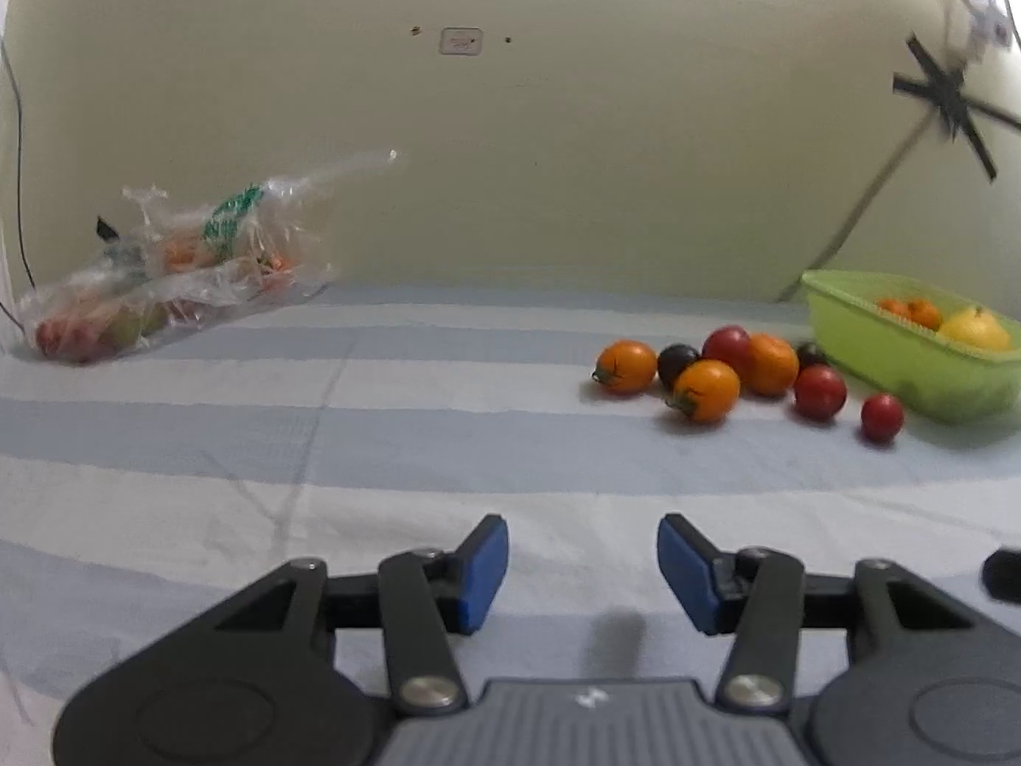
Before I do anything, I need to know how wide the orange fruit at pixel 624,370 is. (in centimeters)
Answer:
About 3.1 centimeters across.
